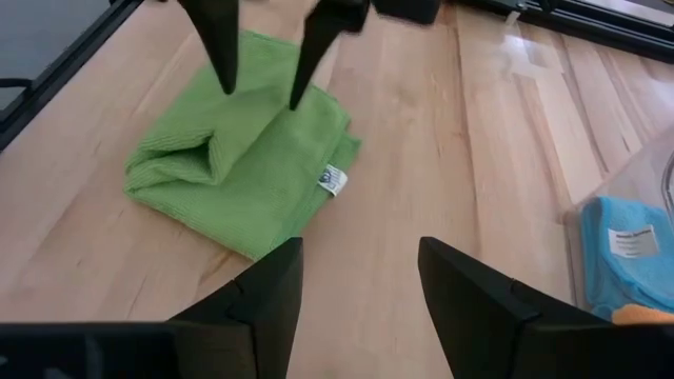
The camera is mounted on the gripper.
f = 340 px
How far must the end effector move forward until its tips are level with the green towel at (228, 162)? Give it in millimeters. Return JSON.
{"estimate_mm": 115}

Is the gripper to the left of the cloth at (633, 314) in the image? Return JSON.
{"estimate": true}

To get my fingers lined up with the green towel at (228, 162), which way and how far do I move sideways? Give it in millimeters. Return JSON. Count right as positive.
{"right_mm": -78}

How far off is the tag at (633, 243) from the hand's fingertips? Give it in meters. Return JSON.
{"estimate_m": 0.247}

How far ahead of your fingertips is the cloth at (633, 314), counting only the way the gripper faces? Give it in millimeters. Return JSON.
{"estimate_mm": 65}

